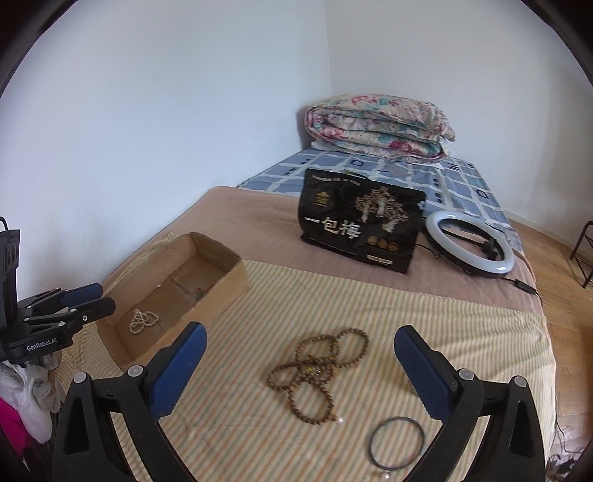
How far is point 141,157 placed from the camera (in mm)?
444

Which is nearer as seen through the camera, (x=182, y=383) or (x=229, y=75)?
(x=182, y=383)

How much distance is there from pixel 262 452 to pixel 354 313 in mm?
236

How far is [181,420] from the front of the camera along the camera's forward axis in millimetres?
211

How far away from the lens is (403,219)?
0.353 metres

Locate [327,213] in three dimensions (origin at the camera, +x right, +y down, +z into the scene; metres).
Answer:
(0.056, -0.084, 0.425)

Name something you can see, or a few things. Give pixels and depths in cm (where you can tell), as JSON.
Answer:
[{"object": "blue checked sheet", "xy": [463, 178], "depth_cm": 84.3}, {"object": "folded floral quilt", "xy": [382, 126], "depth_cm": 90.0}, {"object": "bed", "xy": [259, 208], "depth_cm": 60.7}, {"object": "wooden floor", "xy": [543, 254]}]

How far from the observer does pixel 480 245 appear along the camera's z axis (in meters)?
0.423

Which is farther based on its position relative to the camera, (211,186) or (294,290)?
(211,186)

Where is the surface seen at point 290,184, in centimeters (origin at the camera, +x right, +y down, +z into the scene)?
(-2.4, -24.5, 74.3)

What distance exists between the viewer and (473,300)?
1.046ft

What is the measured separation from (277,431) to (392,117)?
1.134 meters

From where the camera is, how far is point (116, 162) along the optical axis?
386 millimetres

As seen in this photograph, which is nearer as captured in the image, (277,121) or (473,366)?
(473,366)

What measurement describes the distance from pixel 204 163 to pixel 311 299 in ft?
1.863

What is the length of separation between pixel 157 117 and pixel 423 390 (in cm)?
70.4

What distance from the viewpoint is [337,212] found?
1.363ft

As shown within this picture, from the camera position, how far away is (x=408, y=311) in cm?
32.1
